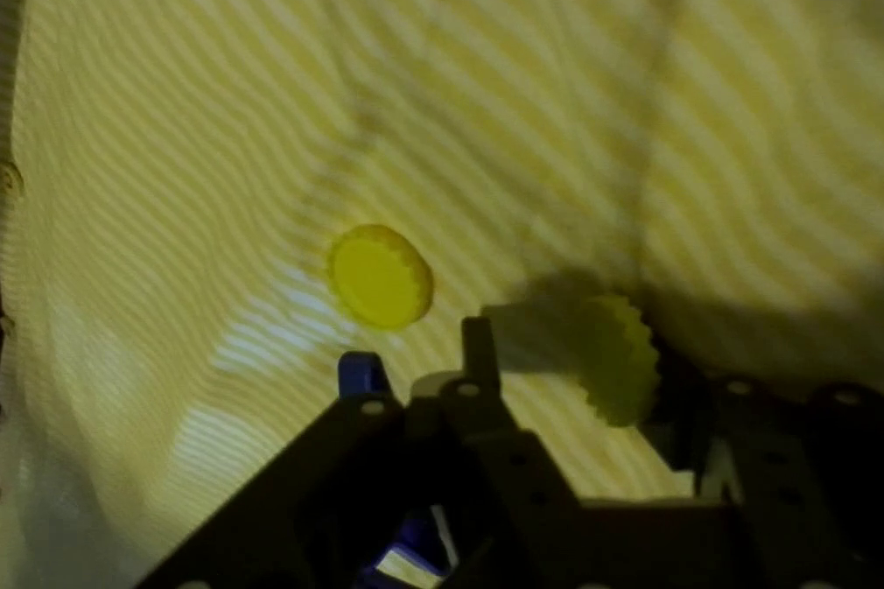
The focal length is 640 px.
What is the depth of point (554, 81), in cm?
13.3
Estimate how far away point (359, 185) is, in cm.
17.5
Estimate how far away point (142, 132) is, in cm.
21.7
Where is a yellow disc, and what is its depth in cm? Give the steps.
Location: (381, 275)
Edge pixels: (349, 231), (410, 323)
Size in the image = √((410 - 349)² + (323 - 231)²) = 110 px
Physical size ≈ 3.2 cm
Depth = focal length × physical size / size in the image = 640 × 3.2 / 110 = 18.6 cm
